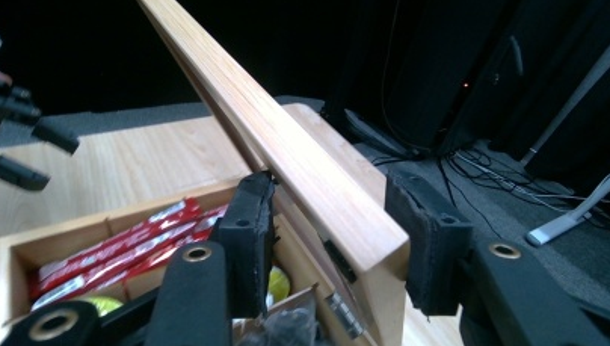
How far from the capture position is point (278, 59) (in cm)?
150.4

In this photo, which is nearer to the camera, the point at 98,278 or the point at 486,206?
the point at 98,278

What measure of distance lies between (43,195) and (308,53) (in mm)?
1359

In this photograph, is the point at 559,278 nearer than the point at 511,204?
Yes

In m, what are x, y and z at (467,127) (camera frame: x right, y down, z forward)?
(0.853, -0.239, 1.731)

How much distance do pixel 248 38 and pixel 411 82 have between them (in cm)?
76.7

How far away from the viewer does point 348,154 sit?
567mm

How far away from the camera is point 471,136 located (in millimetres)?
1869

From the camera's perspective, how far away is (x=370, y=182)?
1.720 ft

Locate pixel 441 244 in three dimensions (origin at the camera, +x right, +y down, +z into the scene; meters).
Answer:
(0.030, 0.016, 0.072)

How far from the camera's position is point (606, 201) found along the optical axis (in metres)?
1.624

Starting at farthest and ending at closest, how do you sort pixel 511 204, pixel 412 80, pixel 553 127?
pixel 553 127 > pixel 511 204 > pixel 412 80

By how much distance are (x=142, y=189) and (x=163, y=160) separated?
6.2 cm

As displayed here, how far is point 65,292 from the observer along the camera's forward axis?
0.831 feet

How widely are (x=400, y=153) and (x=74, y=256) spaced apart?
1.641 meters

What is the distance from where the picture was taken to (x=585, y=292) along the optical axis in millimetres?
1294

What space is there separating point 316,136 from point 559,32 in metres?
1.730

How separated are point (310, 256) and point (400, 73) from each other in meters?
1.423

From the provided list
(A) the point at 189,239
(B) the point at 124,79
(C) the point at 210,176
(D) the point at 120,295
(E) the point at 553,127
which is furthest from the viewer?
(E) the point at 553,127

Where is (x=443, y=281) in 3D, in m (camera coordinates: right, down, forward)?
(0.031, 0.025, 0.075)

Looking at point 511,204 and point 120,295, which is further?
point 511,204

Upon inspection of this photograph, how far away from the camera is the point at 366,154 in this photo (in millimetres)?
1728

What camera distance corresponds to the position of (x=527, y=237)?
1.456 meters
